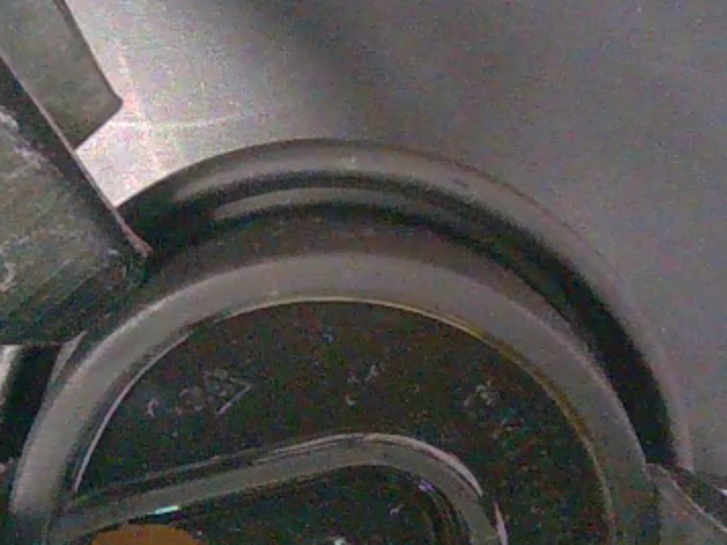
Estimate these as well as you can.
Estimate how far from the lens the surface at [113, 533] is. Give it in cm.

Its depth is about 9.1 cm.

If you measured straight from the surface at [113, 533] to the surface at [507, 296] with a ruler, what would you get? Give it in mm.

About 52 mm apart.

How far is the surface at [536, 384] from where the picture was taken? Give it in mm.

89 mm or so.

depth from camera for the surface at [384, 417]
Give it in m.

I'd estimate 0.091 m.

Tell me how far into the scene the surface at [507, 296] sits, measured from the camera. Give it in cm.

Approximately 8.6 cm.

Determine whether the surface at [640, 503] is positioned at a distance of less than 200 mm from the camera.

yep

